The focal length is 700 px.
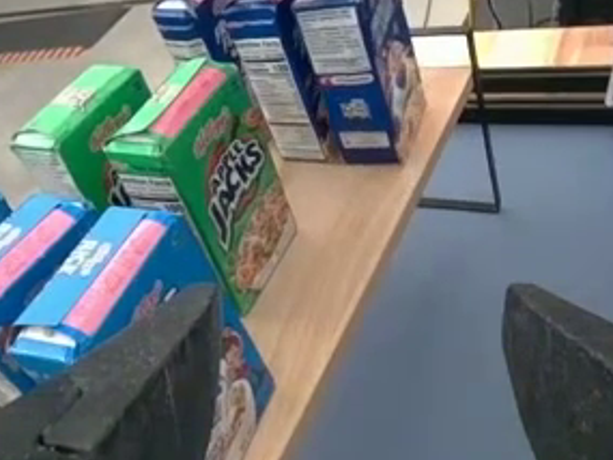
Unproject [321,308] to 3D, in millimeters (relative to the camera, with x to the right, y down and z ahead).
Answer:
(8, 43, 390)

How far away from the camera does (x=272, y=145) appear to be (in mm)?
515

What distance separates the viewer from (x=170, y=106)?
34.0 cm

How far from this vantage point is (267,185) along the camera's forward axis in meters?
0.40

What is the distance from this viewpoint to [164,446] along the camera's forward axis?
0.08 metres

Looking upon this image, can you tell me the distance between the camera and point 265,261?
41.1 centimetres

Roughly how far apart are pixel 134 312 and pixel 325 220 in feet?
0.66

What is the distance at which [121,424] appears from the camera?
6.5 cm

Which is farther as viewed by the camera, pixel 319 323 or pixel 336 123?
pixel 336 123

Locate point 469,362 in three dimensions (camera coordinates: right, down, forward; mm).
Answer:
(119, 95, 513)

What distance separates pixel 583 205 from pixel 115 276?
452 mm

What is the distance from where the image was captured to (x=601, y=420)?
80 millimetres

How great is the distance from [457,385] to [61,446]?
47.0 cm

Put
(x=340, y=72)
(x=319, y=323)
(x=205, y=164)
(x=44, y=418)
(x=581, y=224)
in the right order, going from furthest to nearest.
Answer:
(x=581, y=224) > (x=340, y=72) > (x=319, y=323) > (x=205, y=164) > (x=44, y=418)

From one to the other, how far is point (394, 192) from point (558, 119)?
30.8 centimetres

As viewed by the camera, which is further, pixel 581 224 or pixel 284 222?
pixel 581 224

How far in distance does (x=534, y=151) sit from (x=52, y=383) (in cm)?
63.7

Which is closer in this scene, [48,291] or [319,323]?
[48,291]

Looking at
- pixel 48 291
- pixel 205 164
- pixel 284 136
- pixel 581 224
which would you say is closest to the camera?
pixel 48 291

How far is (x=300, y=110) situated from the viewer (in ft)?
1.49

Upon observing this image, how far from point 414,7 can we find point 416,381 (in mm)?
2483

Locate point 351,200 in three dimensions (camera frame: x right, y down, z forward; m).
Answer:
(0.029, -0.019, 0.448)

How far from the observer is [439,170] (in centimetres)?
67.6
